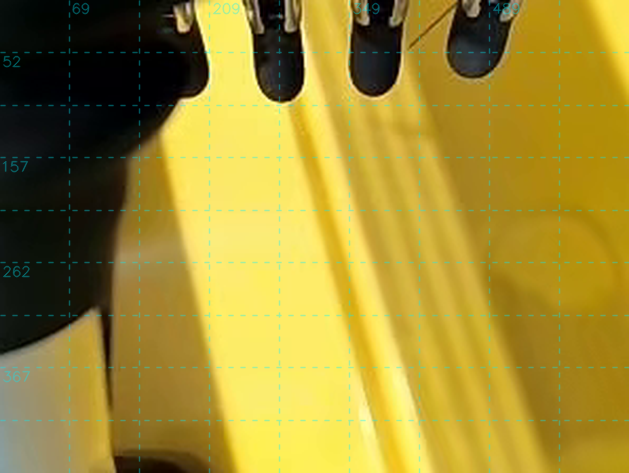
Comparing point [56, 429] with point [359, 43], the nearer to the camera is point [56, 429].
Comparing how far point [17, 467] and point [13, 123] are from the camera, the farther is point [17, 467].
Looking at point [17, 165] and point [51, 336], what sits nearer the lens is point [17, 165].
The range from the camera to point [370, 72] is 7.5 in.
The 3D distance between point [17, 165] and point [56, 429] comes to 2.0 in.
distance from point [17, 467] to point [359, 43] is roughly 5.2 in
